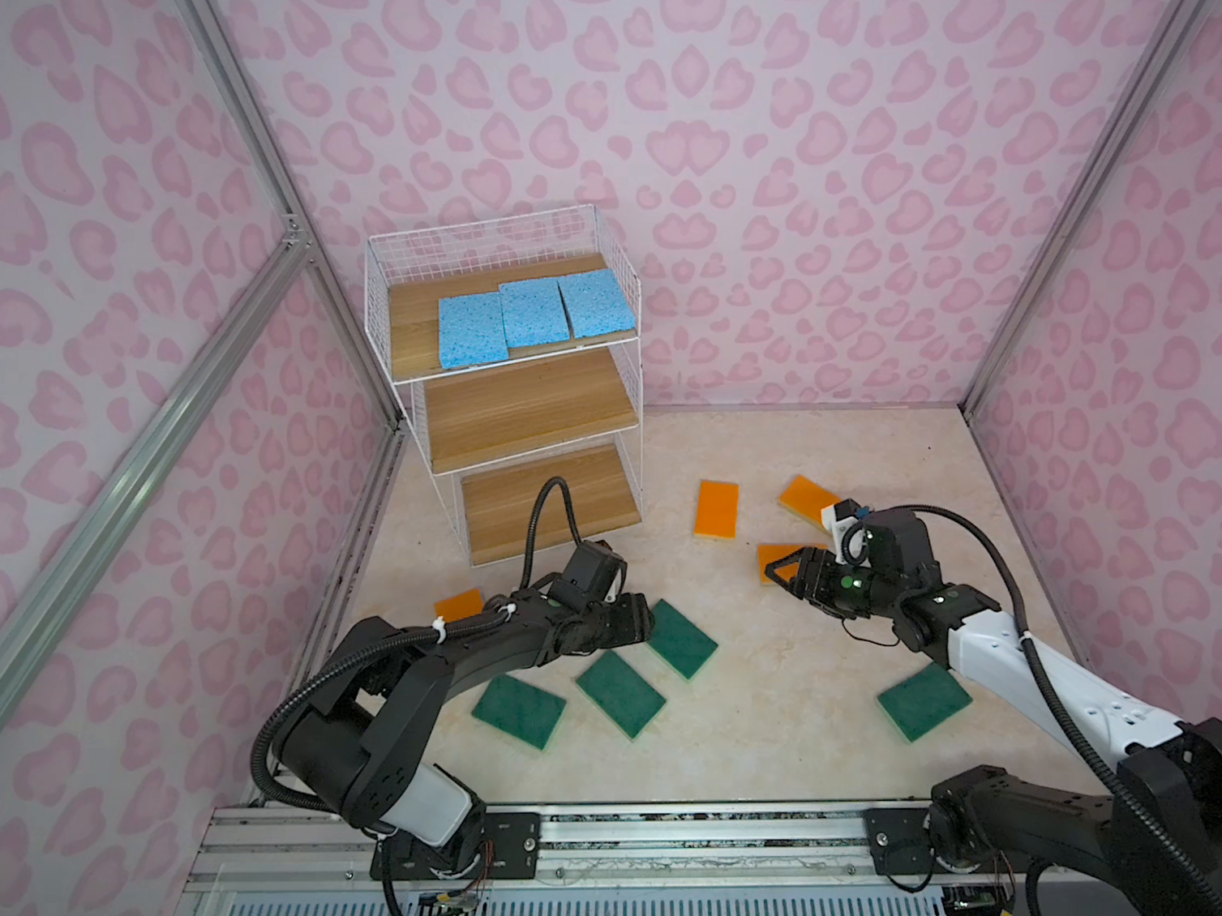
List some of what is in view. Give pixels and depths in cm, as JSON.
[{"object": "orange sponge near shelf", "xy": [717, 503], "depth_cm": 107.3}, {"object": "white wire three-tier shelf", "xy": [515, 340], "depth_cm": 71.8}, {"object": "orange sponge", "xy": [803, 495], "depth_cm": 108.6}, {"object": "aluminium base rail", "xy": [789, 858], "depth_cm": 74.1}, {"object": "orange sponge", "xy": [786, 571], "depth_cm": 81.5}]
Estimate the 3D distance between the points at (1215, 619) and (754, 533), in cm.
60.2
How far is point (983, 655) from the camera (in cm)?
56.3
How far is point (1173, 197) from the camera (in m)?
0.795
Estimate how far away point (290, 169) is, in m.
0.892
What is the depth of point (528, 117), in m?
0.854
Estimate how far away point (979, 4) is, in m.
0.760
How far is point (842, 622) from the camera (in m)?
0.745
